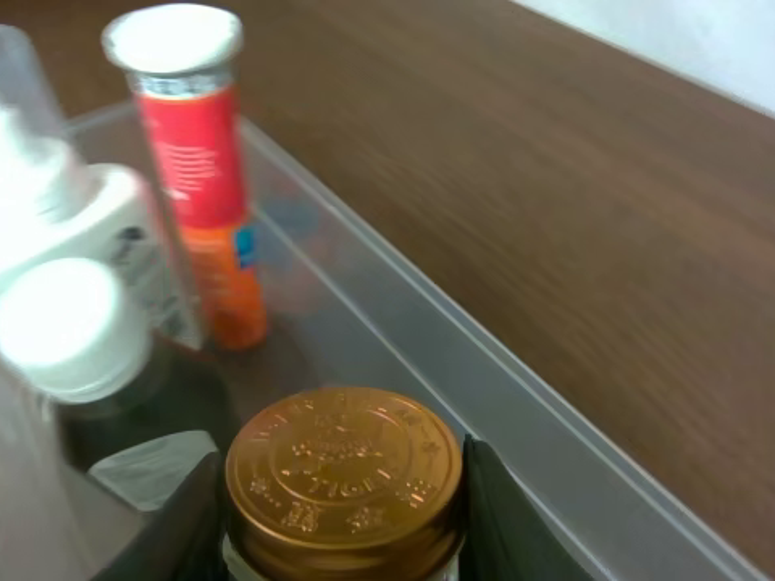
Planning a pinch grasp: is the white cap located at (68, 330) narrower than the 1.8cm finger gap?
A. No
B. Yes
=> A.
Depth estimate for the white cap located at (68, 330), please.
A. 105.5cm
B. 11.7cm
C. 50.8cm
D. 24.4cm
=> B.
